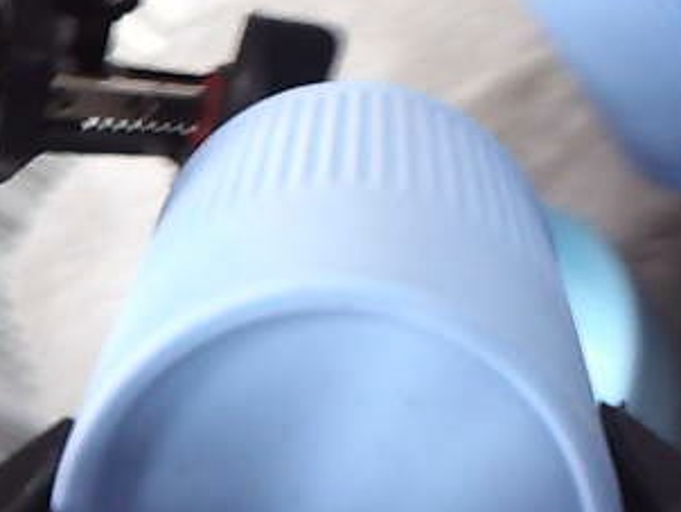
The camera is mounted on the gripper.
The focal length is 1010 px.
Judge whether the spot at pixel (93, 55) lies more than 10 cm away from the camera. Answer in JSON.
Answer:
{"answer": true}
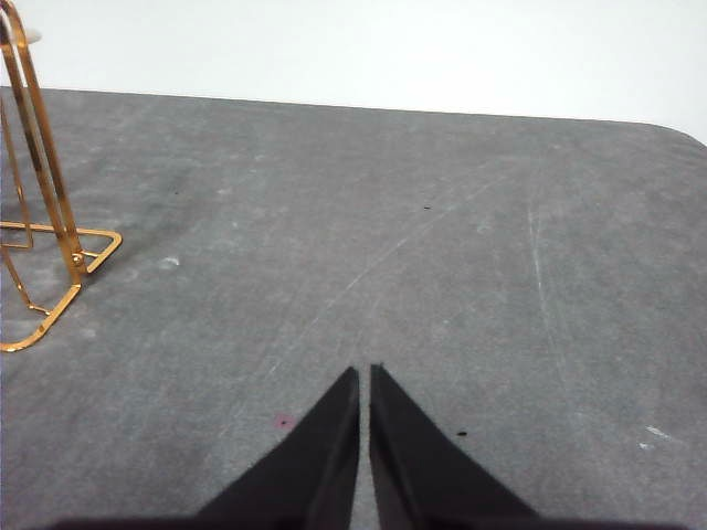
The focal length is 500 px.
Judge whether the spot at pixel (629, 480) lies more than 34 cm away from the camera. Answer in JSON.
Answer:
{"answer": false}
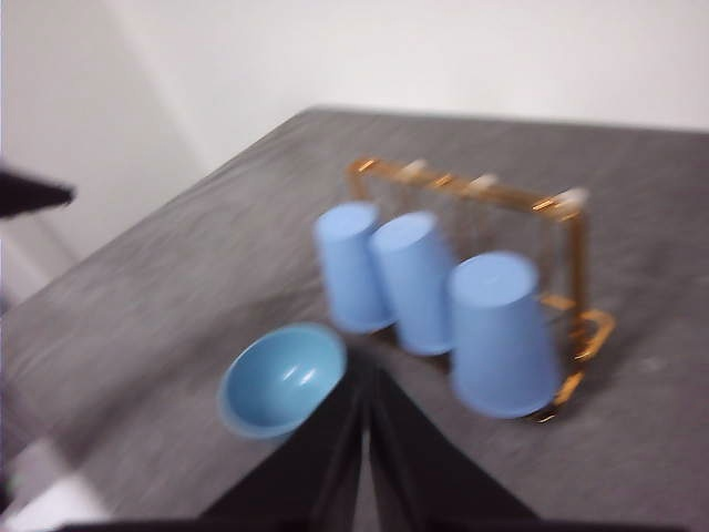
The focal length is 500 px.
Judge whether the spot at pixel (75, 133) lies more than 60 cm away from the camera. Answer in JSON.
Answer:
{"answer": true}
